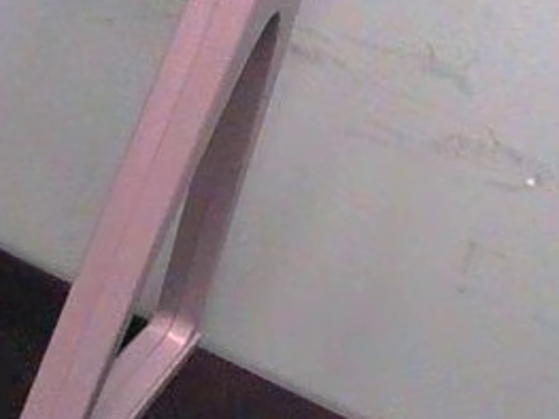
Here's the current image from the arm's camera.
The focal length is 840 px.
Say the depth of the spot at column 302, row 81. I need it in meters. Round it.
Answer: 0.40 meters.
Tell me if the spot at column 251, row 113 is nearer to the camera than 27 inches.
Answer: Yes.
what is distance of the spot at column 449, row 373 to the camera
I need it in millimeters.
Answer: 422 millimeters.
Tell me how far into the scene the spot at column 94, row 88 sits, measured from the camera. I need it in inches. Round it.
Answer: 17 inches.
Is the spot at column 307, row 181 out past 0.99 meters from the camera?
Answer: No.
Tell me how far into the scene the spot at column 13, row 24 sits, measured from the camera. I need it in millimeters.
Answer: 427 millimeters.
